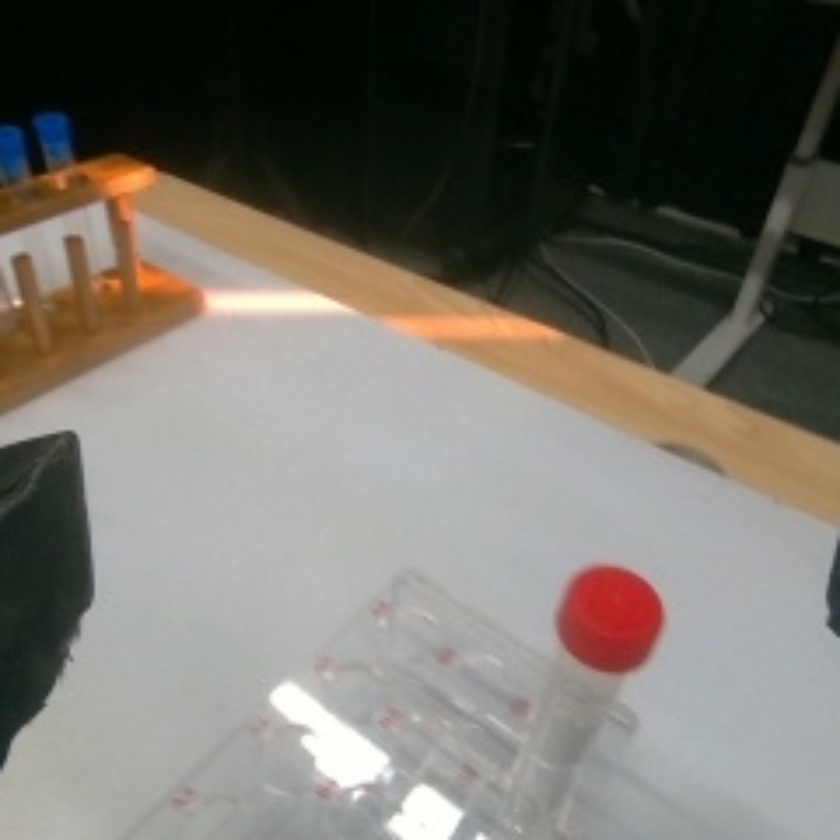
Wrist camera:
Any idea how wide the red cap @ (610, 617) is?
19 millimeters.
